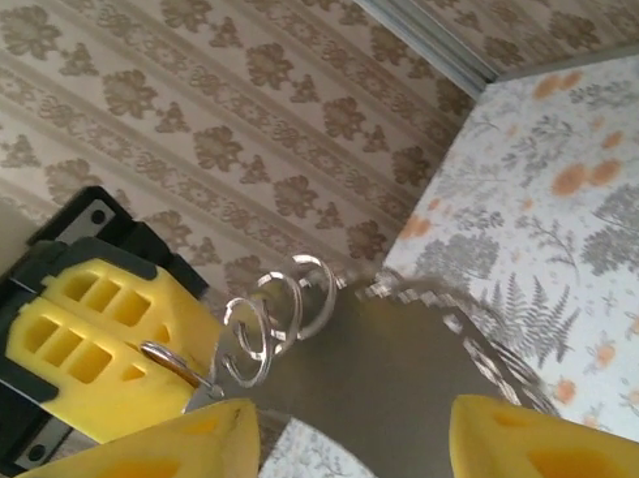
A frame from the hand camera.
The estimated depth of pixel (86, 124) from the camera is 69cm.
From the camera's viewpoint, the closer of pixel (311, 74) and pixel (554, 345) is pixel (554, 345).
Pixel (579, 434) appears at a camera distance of 7cm.
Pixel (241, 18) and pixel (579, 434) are 74cm apart.
